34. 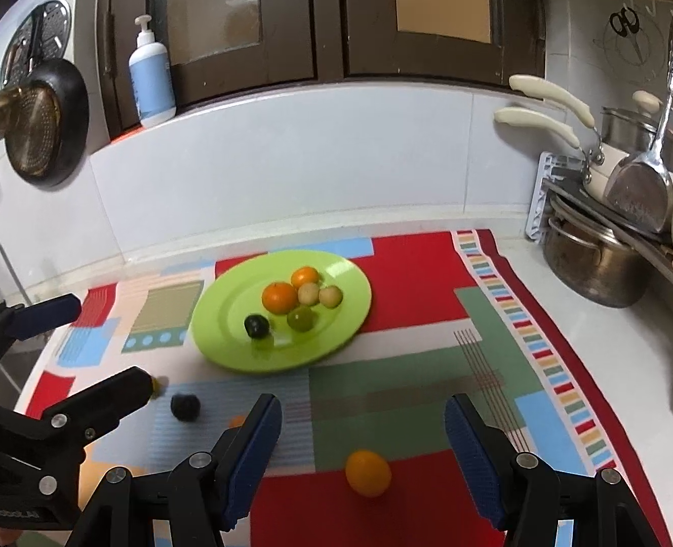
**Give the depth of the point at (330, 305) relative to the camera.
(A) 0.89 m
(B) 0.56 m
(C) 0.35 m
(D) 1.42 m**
C

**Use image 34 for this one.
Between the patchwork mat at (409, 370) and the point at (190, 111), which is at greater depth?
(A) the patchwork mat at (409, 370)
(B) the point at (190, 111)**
B

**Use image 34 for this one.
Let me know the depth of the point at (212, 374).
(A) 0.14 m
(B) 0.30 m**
B

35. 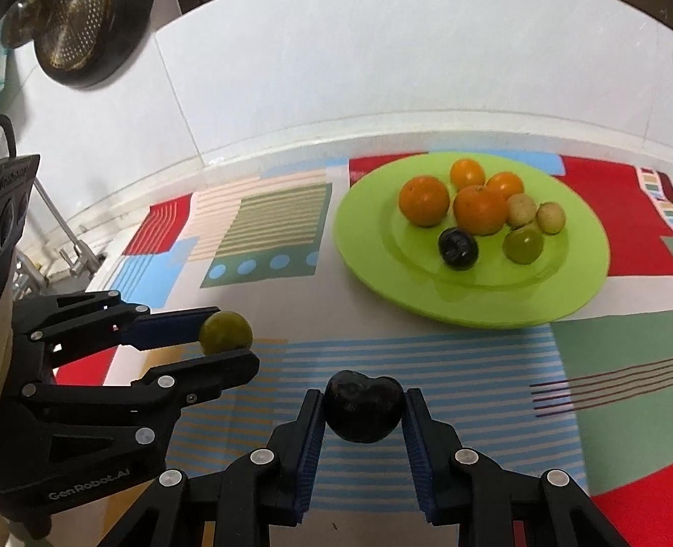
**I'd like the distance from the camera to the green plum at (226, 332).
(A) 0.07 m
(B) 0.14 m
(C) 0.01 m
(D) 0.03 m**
B

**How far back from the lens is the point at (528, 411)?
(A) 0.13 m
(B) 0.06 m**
A

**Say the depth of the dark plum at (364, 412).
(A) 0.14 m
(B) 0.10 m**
B

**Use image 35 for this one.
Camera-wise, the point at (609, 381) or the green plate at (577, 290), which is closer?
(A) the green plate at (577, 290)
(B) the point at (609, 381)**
B

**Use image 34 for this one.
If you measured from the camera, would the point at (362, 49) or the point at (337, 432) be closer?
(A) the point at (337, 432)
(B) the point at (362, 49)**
A

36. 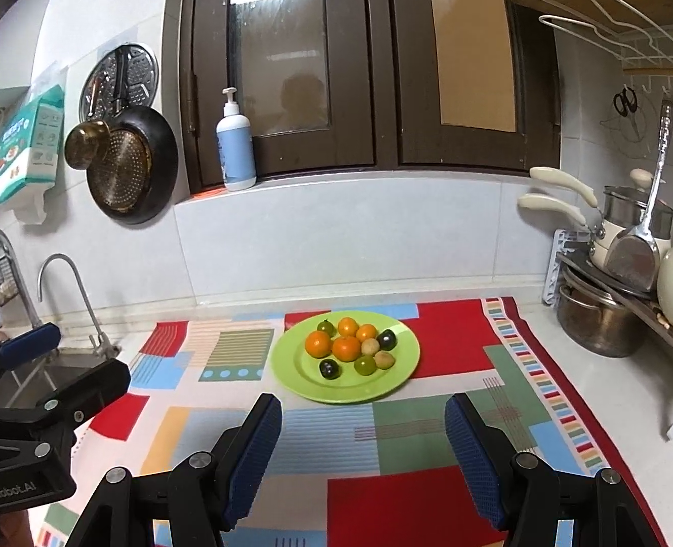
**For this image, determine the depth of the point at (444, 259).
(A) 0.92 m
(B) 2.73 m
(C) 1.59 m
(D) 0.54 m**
D

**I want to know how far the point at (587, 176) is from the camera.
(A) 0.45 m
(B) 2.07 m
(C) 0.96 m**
A

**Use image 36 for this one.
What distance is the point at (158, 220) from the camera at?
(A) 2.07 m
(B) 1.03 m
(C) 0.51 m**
C

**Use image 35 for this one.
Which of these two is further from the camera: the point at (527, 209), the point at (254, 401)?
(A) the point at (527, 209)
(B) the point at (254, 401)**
A

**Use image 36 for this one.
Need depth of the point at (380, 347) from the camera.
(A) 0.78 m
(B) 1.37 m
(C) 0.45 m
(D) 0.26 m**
C

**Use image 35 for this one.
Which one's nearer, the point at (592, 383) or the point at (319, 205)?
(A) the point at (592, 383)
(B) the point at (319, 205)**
A

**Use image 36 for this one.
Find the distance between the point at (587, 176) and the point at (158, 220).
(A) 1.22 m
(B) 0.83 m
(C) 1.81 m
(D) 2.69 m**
B

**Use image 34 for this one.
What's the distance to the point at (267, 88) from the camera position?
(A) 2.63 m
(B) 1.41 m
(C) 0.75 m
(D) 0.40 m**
D

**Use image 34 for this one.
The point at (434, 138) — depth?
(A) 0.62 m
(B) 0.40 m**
B

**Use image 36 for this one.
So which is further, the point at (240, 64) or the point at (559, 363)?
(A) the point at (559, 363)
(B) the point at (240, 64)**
B

